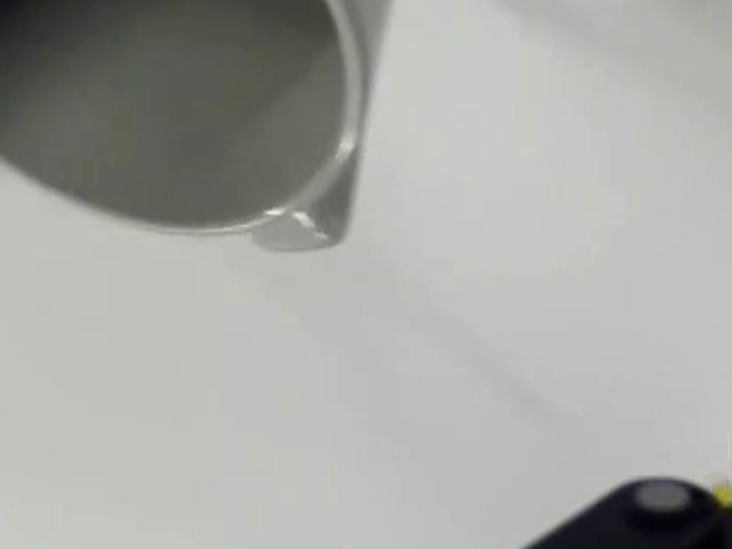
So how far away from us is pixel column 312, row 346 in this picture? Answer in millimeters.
Roughly 438 millimeters.

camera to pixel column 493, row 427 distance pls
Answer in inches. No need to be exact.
17 inches, roughly.

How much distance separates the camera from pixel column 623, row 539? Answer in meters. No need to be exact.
Roughly 0.11 meters from the viewpoint.

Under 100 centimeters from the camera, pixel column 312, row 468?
Yes.

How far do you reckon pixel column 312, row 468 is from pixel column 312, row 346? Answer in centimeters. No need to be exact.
About 7 centimeters, straight-line.

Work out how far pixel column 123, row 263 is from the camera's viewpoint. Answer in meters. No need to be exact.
0.43 meters from the camera.

